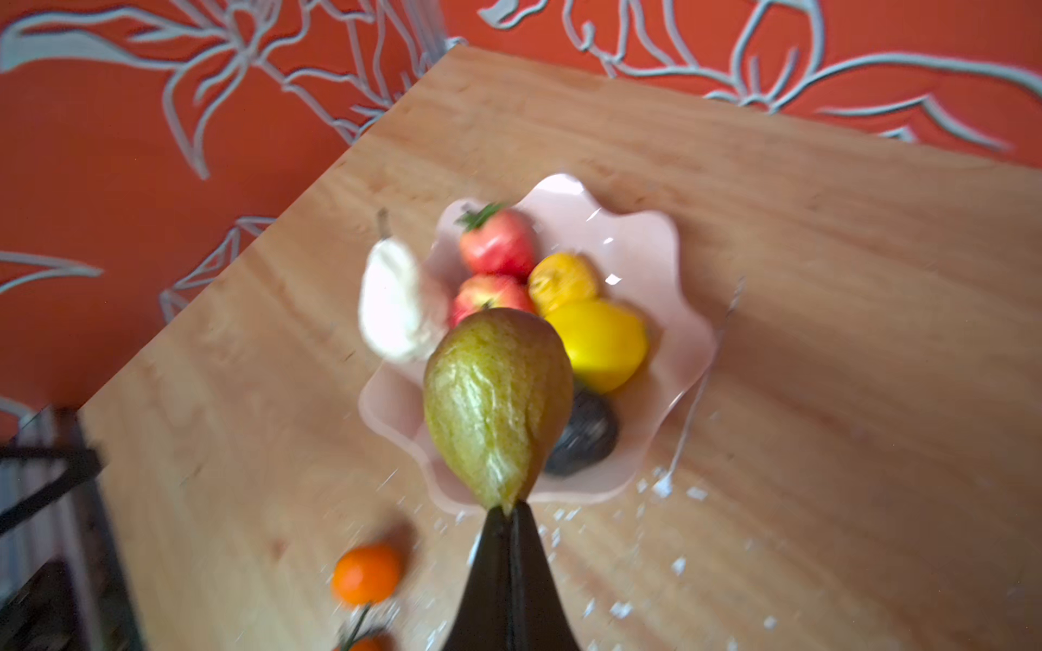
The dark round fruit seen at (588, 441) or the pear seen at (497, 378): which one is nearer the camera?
the pear
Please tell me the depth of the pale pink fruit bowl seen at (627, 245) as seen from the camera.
29.8 centimeters
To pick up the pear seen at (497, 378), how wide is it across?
4.1 centimeters
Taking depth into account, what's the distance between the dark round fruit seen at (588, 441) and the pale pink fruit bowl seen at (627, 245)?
16.8 centimeters
